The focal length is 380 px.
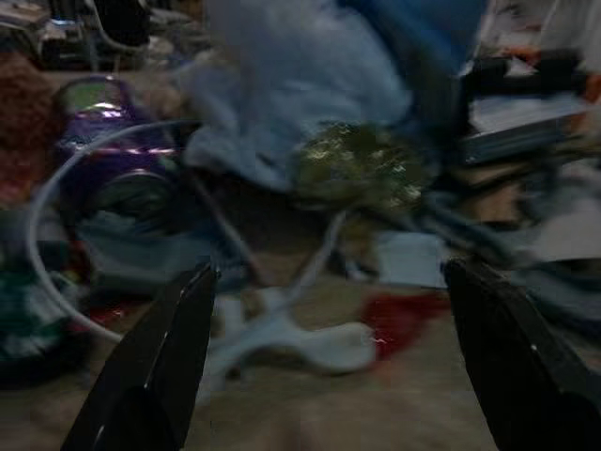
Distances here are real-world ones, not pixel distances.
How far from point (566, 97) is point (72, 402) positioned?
0.46m

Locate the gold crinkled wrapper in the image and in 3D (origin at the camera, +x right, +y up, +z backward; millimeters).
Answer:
[362,164], at (38, 39, -253)

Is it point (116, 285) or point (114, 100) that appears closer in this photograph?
point (116, 285)

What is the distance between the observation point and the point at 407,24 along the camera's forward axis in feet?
0.86

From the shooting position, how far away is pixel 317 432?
16.6 centimetres

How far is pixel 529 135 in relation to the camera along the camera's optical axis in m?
0.33

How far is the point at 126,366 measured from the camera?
67 mm

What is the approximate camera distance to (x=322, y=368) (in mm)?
191

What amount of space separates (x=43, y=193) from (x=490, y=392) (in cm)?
24.6

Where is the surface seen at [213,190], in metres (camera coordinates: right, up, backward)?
(-0.067, 0.025, -0.285)

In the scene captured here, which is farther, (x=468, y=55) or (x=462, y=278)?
(x=468, y=55)

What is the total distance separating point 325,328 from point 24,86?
268mm

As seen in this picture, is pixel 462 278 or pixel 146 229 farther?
pixel 146 229

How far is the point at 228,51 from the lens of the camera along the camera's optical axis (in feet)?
0.83

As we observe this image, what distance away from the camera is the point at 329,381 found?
0.19 metres

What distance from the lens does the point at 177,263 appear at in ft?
0.77

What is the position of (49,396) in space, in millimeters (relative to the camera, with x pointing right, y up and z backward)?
(-113, -77, -169)

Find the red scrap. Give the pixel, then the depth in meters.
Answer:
(399,315), 0.224 meters

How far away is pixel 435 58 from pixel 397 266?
152mm
